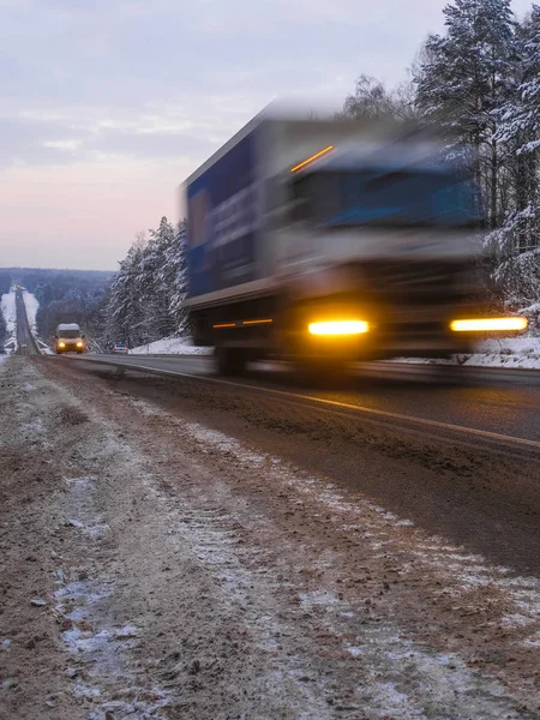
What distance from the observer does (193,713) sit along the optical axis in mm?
1952

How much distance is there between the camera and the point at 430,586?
9.22ft

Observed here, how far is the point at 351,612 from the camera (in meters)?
2.58

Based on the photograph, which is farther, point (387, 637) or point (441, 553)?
point (441, 553)

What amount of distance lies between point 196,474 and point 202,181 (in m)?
10.8

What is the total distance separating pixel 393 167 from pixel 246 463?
6221 millimetres

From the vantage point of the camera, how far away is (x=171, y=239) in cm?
7762

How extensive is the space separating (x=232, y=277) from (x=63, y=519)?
9088mm

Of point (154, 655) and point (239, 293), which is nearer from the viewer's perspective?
point (154, 655)

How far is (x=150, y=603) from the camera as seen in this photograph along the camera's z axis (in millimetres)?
2756

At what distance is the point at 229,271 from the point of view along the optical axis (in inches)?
507

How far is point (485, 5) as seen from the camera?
3012 centimetres

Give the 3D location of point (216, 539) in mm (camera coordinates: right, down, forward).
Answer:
(-267, 897, 3479)

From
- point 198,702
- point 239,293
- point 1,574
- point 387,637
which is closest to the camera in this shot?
point 198,702

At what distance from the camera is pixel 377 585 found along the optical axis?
2.83 metres

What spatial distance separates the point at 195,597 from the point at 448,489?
7.10 ft

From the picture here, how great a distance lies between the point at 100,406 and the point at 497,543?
6.80m

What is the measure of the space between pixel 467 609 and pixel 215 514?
1.71 meters

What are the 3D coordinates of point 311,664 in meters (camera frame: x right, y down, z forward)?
(0.13, 0.96, 2.19)

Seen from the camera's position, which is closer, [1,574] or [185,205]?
[1,574]

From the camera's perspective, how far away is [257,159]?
11.0 m

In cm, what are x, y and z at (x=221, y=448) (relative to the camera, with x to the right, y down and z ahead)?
(-42, 76, 603)

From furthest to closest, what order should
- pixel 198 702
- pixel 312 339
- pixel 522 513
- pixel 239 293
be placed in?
pixel 239 293
pixel 312 339
pixel 522 513
pixel 198 702
